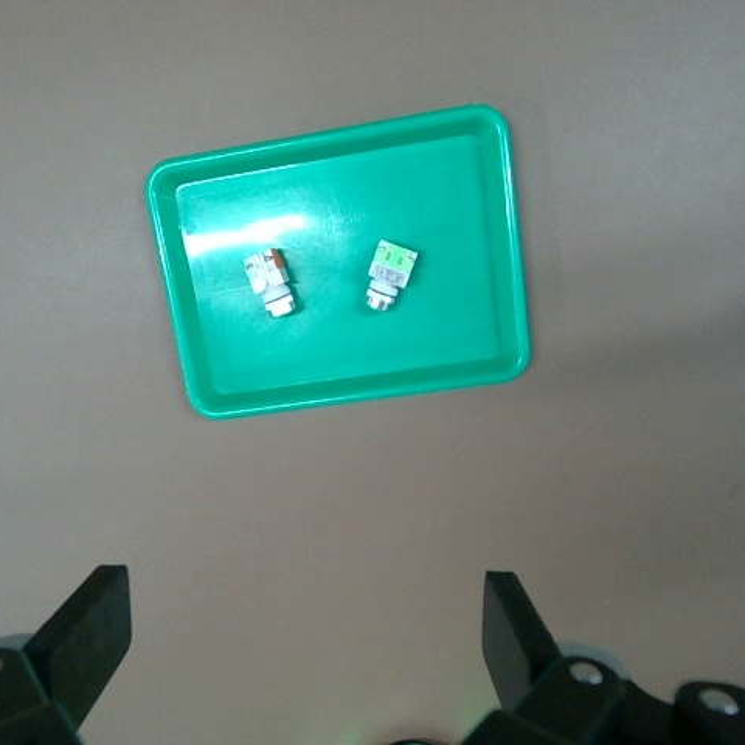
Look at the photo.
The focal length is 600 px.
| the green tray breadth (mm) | 340 |
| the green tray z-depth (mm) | 609 |
